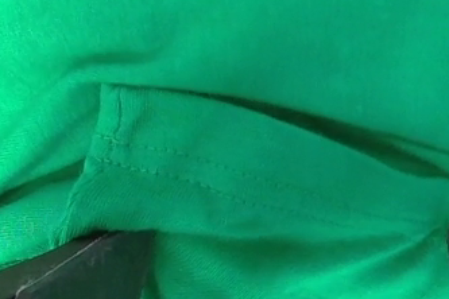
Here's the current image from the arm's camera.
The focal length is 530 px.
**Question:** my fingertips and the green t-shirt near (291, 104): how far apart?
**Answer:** 3.4 cm

